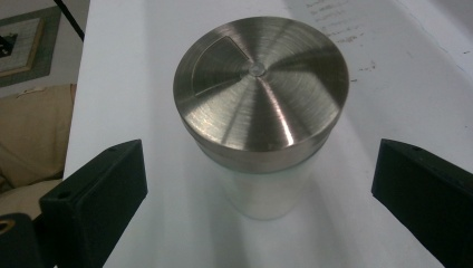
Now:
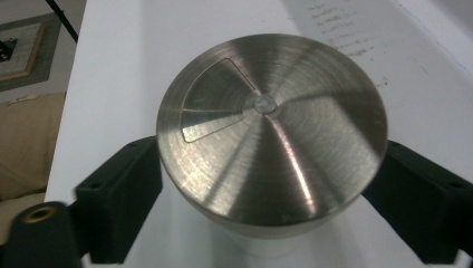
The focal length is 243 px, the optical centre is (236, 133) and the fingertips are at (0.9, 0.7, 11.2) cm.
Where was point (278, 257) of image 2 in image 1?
[276, 218]
